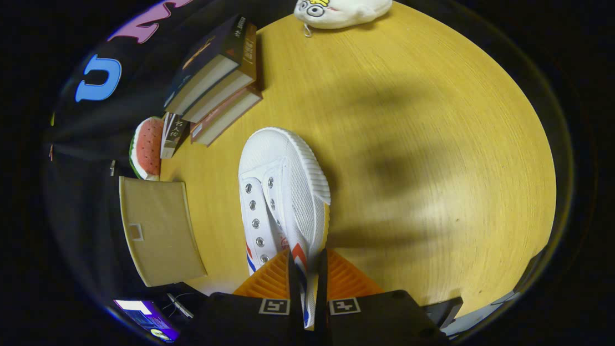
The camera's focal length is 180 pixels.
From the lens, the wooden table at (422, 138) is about sixteen centimetres away.
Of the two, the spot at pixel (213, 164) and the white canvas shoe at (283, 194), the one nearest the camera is the white canvas shoe at (283, 194).
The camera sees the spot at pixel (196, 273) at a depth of thirty-one centimetres.
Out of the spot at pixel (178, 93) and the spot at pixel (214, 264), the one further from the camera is the spot at pixel (214, 264).
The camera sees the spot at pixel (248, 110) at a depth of thirty centimetres.
